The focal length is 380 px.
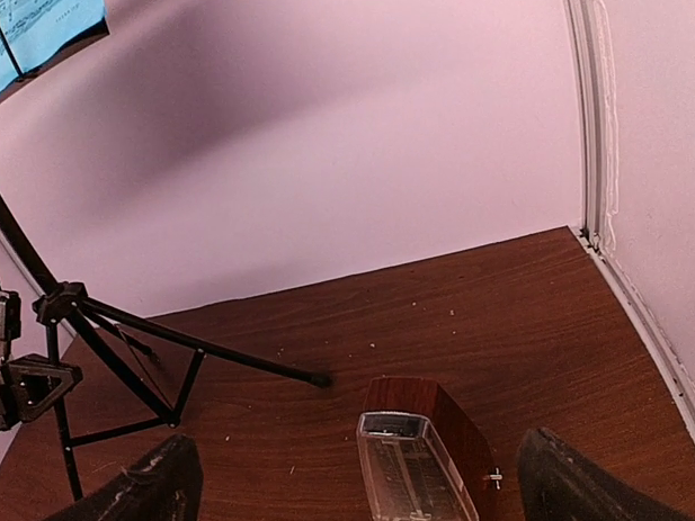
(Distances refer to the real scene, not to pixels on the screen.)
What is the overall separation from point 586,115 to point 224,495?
67.1 cm

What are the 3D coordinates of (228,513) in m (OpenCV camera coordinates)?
(-0.132, 0.280, 0.345)

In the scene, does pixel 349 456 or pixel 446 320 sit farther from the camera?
pixel 446 320

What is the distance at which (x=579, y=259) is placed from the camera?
0.478 m

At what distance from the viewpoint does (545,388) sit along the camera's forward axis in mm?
352

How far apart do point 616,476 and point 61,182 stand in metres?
0.927

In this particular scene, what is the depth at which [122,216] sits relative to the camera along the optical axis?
24.22 inches

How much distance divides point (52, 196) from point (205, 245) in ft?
1.187

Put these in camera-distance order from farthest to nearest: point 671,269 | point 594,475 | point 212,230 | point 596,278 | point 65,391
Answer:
point 212,230, point 596,278, point 671,269, point 65,391, point 594,475

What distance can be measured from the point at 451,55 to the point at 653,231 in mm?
345

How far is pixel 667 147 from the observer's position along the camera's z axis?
0.301m

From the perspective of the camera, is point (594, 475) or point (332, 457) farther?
point (332, 457)

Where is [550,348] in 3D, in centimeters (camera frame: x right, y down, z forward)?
(23.2, 10.2, 38.9)

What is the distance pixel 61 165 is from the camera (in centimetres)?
56.3

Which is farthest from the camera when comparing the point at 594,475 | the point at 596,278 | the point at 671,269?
the point at 596,278

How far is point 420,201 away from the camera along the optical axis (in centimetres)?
55.5

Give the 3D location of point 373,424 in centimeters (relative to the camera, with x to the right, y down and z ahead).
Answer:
(1.3, 8.3, 18.2)

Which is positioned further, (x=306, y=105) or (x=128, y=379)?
(x=306, y=105)

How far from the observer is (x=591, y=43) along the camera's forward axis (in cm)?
36.6

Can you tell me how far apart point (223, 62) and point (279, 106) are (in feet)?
0.341

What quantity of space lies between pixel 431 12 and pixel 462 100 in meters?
0.125

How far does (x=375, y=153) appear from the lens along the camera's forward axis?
1.707ft

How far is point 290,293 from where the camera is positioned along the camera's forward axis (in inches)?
25.55
